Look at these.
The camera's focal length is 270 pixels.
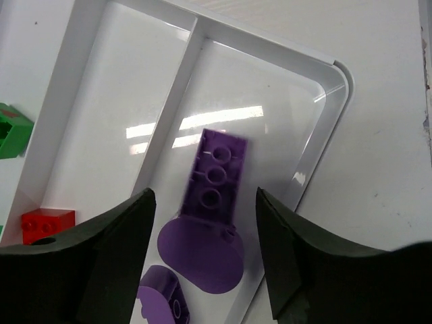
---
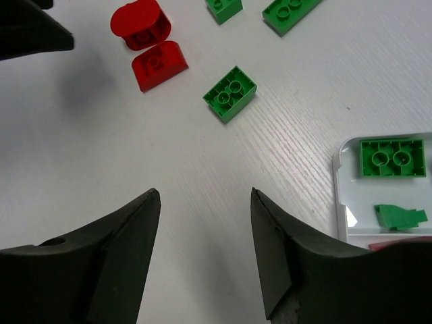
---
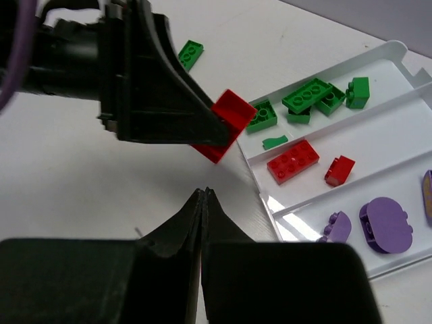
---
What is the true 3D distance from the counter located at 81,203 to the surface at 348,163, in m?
0.405 meters

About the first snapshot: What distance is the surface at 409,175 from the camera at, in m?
Looks like 0.195 meters.

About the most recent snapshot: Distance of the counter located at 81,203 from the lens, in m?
Around 0.433 meters.

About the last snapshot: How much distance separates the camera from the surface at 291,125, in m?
0.395 meters from the camera.

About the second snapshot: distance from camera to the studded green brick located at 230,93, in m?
0.274 meters, roughly.

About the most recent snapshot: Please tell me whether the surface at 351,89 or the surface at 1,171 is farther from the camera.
The surface at 1,171 is further.

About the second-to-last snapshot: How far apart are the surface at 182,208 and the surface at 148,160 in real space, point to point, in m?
They're about 0.069 meters apart.

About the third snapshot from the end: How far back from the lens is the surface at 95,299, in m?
Depth: 0.079 meters.

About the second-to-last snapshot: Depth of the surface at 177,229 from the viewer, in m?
0.288 meters, roughly.

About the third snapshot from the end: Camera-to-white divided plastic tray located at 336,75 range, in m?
Somewhere near 0.161 meters.

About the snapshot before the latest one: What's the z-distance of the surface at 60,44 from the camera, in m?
0.226 meters.

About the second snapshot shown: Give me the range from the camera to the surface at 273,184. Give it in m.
About 0.267 meters.

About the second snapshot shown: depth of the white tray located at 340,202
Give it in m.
Somewhere near 0.232 meters.

